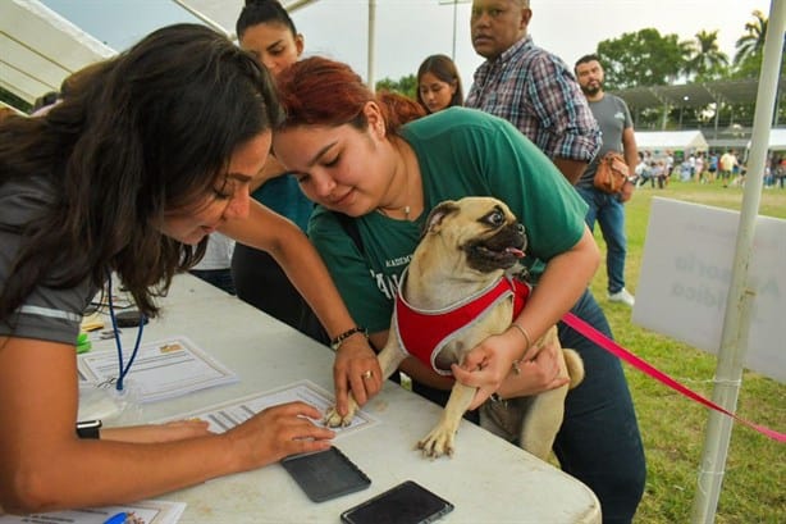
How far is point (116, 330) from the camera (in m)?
1.256
